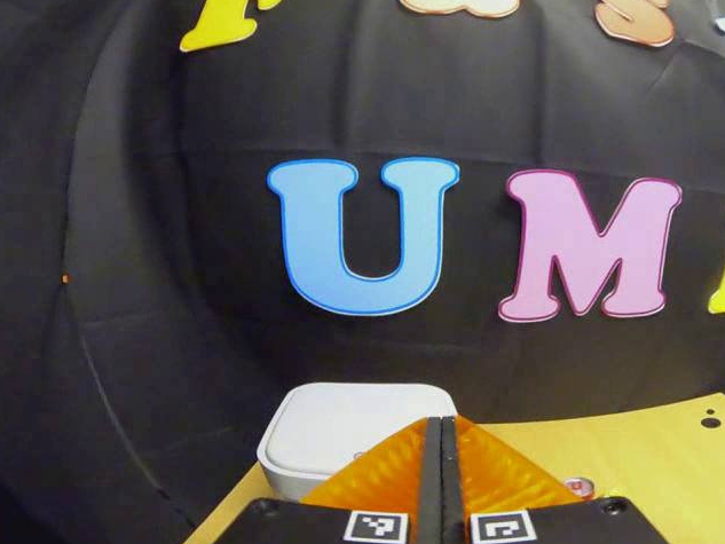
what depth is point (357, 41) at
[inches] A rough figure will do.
21 inches
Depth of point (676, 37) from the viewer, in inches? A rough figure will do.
16 inches
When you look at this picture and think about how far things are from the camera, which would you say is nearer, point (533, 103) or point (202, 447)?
point (533, 103)
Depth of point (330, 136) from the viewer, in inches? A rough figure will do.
23 inches
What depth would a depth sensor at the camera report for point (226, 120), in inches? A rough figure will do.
24 inches
